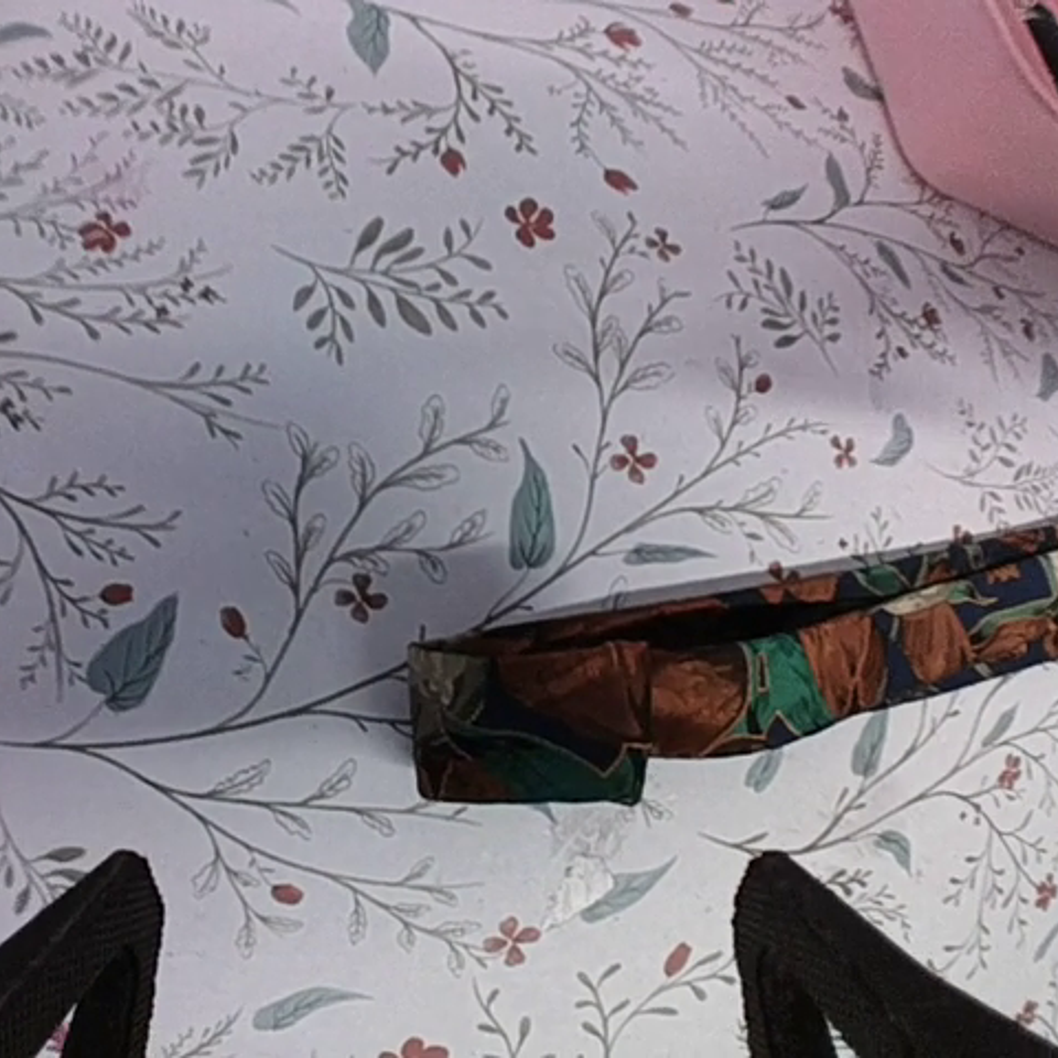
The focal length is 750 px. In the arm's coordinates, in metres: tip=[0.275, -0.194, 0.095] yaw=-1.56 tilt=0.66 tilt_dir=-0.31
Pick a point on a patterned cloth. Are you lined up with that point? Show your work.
Patterned cloth: at (547, 710)
Going straight down, the gripper lands at: (363, 784)
Gap right in the picture ≈ 0.035 m
Gap up in the picture ≈ 0.022 m
Picture right, in the arm's axes = (cos(yaw), sin(yaw)) = (cos(-1.56), sin(-1.56)) = (0.011, -1.000)
Picture up, in the arm's axes = (-sin(yaw), cos(yaw)) = (1.000, 0.011)
Move = gap right × picture right + gap up × picture up = 0.035 × (0.011, -1.000) + 0.022 × (1.000, 0.011) = (0.022, -0.035) m
Target = tip + move = (0.275, -0.194) + (0.022, -0.035) = (0.297, -0.229) m
Distance to move = √(0.022² + (-0.035)²) = 0.041 m
Lined up (within 0.02 m)? 0.041 ≥ 0.02, so no
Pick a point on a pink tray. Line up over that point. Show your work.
Pink tray: at (984, 126)
Going straight down, the gripper lands at: (363, 784)
Gap right in the picture ≈ 0.229 m
Gap up in the picture ≈ 0.228 m
Picture right, in the arm's axes = (cos(yaw), sin(yaw)) = (cos(-1.56), sin(-1.56)) = (0.011, -1.000)
Picture up, in the arm's axes = (-sin(yaw), cos(yaw)) = (1.000, 0.011)
Move = gap right × picture right + gap up × picture up = 0.229 × (0.011, -1.000) + 0.228 × (1.000, 0.011) = (0.231, -0.226) m
Target = tip + move = (0.275, -0.194) + (0.231, -0.226) = (0.506, -0.420) m
Distance to move = √(0.231² + (-0.226)²) = 0.323 m
Lined up before moving (within 0.02 m)? 0.323 ≥ 0.02, so no
